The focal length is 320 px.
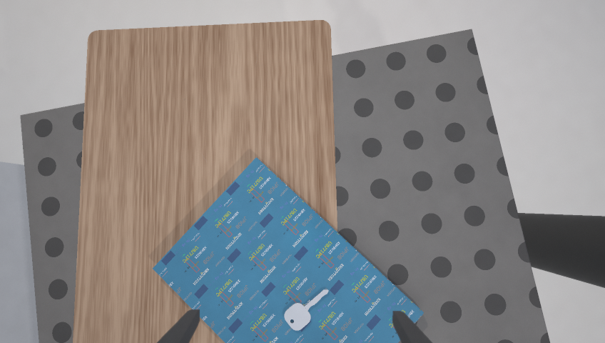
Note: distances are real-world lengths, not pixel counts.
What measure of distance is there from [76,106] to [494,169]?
19.43 inches

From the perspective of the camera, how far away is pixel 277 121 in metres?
0.378

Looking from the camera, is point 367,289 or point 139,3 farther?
point 139,3

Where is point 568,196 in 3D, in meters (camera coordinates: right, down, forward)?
(0.884, 0.084, 1.076)

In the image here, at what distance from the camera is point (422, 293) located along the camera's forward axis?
35.1cm

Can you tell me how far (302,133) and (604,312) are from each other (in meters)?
1.267

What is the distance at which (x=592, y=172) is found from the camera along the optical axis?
1081 millimetres

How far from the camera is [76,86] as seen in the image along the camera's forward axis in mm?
1196

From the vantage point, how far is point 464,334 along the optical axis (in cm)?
34.5

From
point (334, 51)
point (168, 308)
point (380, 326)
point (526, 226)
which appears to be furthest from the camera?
point (334, 51)

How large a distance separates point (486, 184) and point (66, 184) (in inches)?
19.01

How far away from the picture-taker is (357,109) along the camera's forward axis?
37.5cm

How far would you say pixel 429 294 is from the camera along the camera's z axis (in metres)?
0.351

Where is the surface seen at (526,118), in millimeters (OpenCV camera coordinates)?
(765, -179, 1109)

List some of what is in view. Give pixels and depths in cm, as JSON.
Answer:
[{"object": "key", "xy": [301, 312], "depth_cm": 33.9}, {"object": "book", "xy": [278, 269], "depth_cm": 34.8}]

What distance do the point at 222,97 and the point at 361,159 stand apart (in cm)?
17.8

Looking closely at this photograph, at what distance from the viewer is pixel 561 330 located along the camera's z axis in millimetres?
1035

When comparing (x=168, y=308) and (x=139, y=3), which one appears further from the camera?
(x=139, y=3)
